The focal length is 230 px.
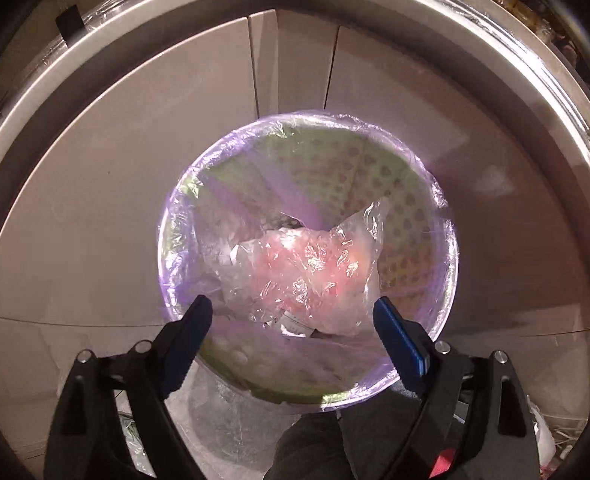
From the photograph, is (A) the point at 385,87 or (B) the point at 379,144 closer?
(A) the point at 385,87

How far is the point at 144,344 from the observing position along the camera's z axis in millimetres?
65

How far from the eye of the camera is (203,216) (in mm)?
203

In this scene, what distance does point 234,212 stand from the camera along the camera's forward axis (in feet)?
0.845

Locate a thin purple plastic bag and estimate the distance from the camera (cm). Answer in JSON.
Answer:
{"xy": [440, 205], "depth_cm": 19.0}

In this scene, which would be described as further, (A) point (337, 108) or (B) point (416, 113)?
(A) point (337, 108)

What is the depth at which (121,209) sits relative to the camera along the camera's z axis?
20.3cm

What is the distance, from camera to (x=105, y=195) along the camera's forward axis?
6.80 inches

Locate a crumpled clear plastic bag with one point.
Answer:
(307, 275)

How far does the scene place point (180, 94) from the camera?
0.560ft

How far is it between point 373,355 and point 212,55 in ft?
1.025

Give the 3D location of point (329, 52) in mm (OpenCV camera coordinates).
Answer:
(35, -187, 173)

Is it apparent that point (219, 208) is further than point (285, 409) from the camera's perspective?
Yes

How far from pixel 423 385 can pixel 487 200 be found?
190 millimetres

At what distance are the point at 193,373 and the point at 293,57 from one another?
101.0 centimetres

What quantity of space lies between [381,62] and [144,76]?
0.664 feet

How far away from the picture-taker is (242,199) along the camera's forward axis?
254mm

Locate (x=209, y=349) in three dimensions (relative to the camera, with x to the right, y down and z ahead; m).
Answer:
(-0.063, 0.081, 0.149)

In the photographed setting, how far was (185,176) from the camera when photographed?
0.189 meters
